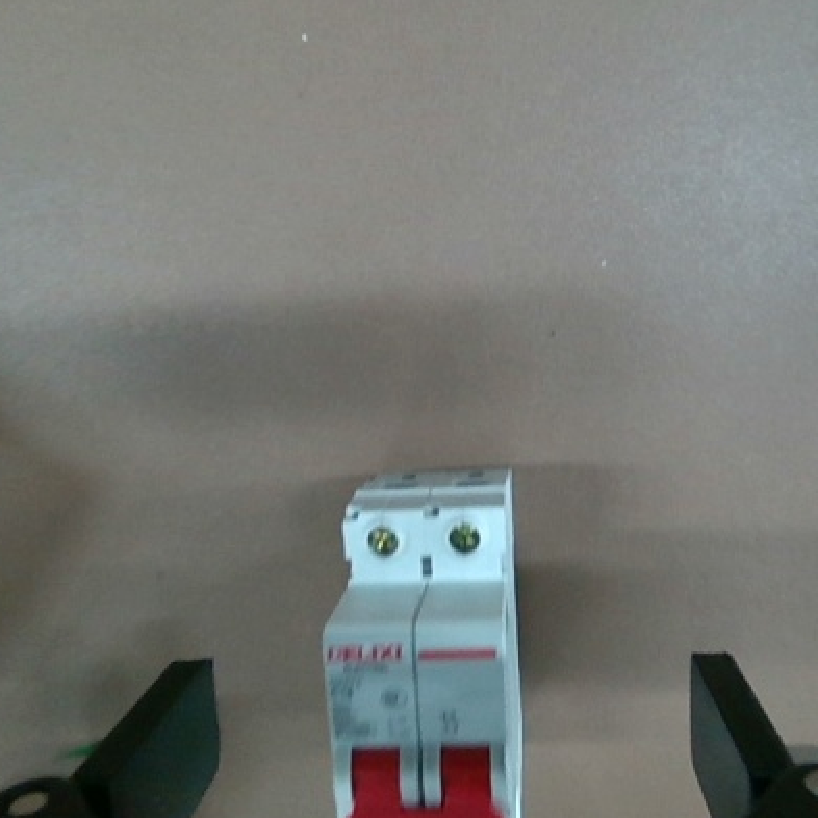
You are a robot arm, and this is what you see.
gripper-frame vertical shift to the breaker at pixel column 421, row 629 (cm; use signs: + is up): 1
